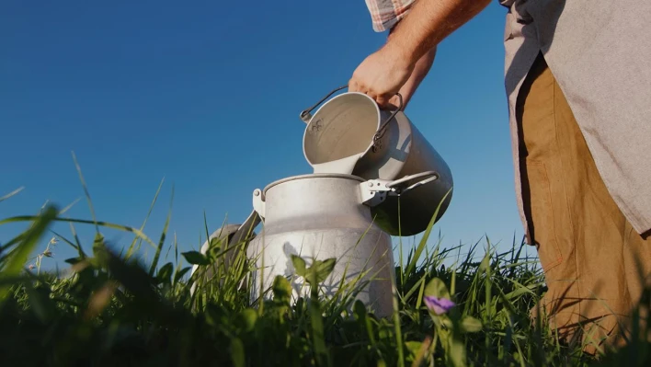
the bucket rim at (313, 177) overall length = 22 centimetres
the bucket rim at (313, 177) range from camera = 160 centimetres
